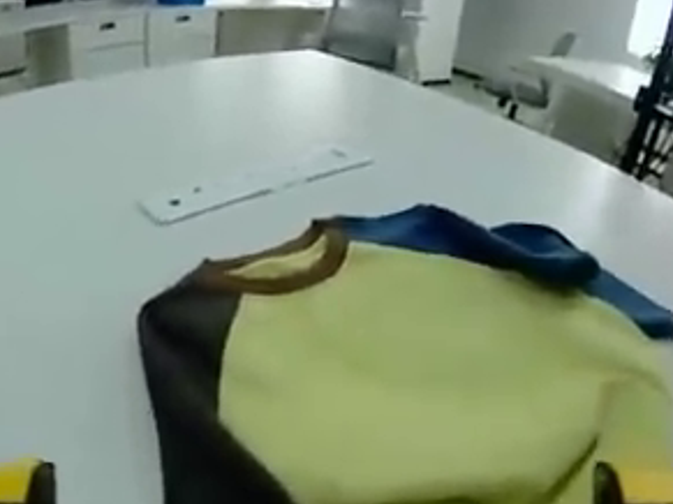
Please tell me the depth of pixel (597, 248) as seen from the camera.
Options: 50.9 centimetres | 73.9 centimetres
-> 50.9 centimetres
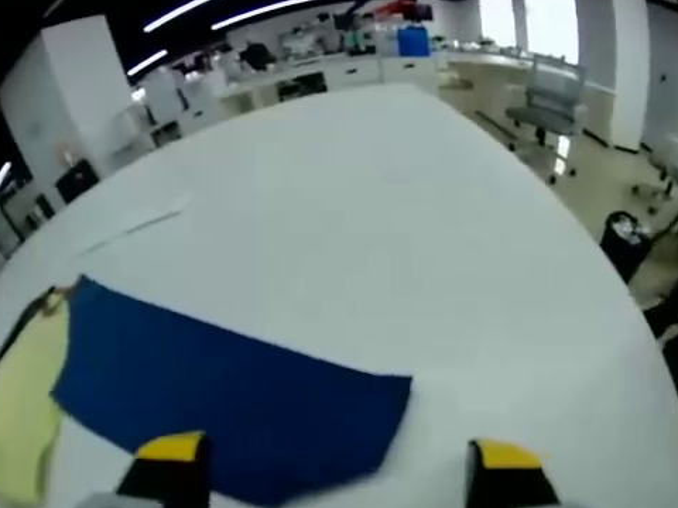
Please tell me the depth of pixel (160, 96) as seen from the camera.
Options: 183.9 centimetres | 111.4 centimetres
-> 183.9 centimetres
